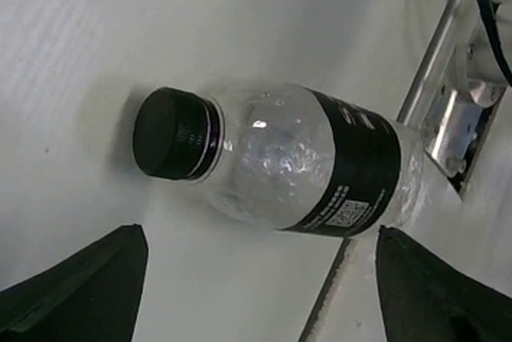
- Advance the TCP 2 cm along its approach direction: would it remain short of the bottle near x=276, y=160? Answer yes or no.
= Yes
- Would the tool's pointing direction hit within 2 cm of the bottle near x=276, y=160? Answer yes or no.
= No
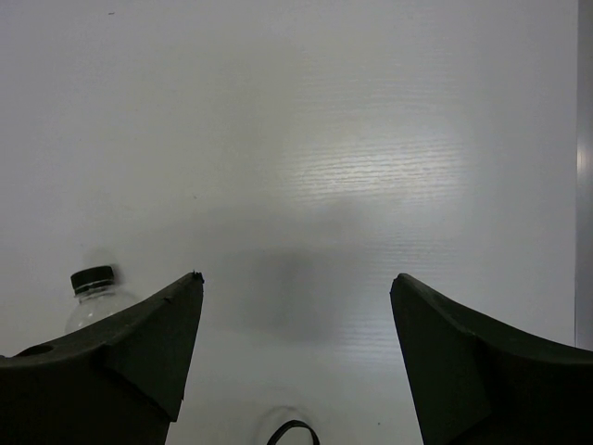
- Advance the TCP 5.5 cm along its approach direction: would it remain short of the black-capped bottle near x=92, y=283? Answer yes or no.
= Yes
